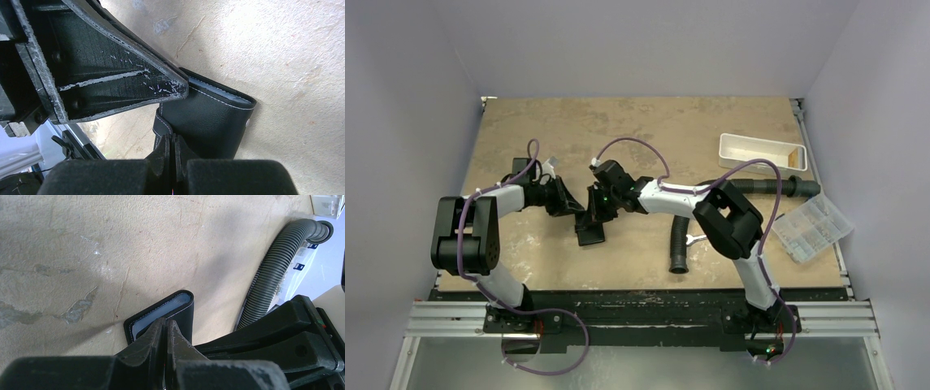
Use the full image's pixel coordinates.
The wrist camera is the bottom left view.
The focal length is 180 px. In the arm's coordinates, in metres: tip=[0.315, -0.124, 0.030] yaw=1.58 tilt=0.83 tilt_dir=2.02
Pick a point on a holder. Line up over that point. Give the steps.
Holder: at (185, 317)
Going straight down, the gripper lands at: (150, 311)
Error right in the image ≈ 0.027 m
Error up in the image ≈ -0.010 m
Image right, in the arm's axes = (cos(yaw), sin(yaw)) = (cos(1.58), sin(1.58)) = (-0.009, 1.000)
Image up, in the arm's axes = (-sin(yaw), cos(yaw)) = (-1.000, -0.009)
Move = error right × image right + error up × image up = 0.027 × (-0.009, 1.000) + (-0.010) × (-1.000, -0.009) = (0.010, 0.027) m
New position = tip + move = (0.315, -0.124) + (0.010, 0.027) = (0.325, -0.097) m
Length of the move = √(0.010² + 0.027²) = 0.029 m
Lined up before moving (within 0.02 m)? 0.029 ≥ 0.02, so no
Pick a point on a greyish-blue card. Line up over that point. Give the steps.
Greyish-blue card: at (163, 311)
Going straight down, the gripper lands at: (150, 311)
Error right in the image ≈ 0.010 m
Error up in the image ≈ -0.002 m
Image right, in the arm's axes = (cos(yaw), sin(yaw)) = (cos(1.58), sin(1.58)) = (-0.009, 1.000)
Image up, in the arm's axes = (-sin(yaw), cos(yaw)) = (-1.000, -0.009)
Move = error right × image right + error up × image up = 0.010 × (-0.009, 1.000) + (-0.002) × (-1.000, -0.009) = (0.002, 0.010) m
New position = tip + move = (0.315, -0.124) + (0.002, 0.010) = (0.317, -0.114) m
Length of the move = √(0.002² + 0.010²) = 0.010 m
Lined up before moving (within 0.02 m)? 0.010 < 0.02, so yes
